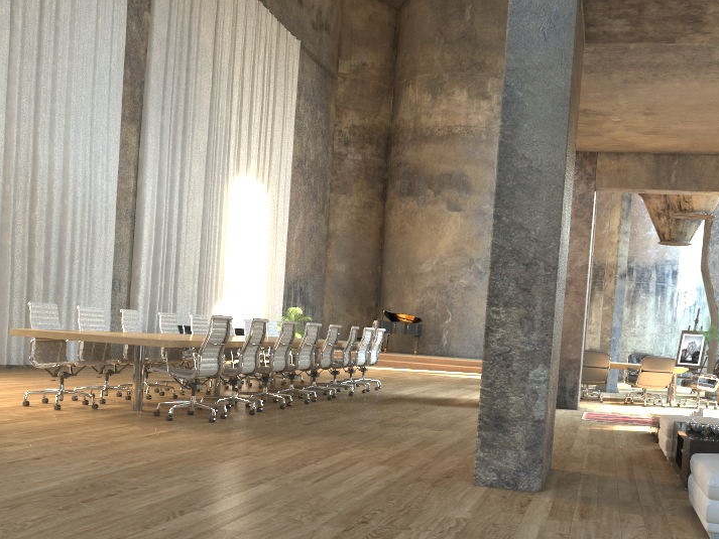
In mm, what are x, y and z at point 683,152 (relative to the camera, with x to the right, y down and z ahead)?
(4669, -1682, 12790)

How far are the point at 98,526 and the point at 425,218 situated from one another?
24127mm

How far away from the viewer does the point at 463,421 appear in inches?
396

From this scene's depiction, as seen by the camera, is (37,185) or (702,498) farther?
(37,185)

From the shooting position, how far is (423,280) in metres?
27.6

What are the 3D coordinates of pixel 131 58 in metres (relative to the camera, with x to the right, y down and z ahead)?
(-4.16, -3.82, 17.21)

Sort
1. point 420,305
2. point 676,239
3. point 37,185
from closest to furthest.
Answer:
point 37,185, point 676,239, point 420,305

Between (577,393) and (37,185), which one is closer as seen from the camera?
(577,393)

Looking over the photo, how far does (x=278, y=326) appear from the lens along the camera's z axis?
23.0 metres

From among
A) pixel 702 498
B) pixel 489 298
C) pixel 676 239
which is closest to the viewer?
pixel 702 498

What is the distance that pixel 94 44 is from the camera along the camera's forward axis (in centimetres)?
1576

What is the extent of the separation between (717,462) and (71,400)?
278 inches

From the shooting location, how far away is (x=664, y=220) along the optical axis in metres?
21.5

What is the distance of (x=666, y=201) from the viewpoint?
21.3m

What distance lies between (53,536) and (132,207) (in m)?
14.0

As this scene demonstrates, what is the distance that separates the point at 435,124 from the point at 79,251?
14928mm

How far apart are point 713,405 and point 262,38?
13.7 m

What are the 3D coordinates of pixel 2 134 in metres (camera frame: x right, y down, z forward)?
(-5.13, -1.91, 13.51)

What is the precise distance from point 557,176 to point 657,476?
2.58m

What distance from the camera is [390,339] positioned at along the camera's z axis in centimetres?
2827

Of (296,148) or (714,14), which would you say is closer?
(714,14)

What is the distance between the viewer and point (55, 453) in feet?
19.7

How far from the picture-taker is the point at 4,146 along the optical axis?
13638 mm
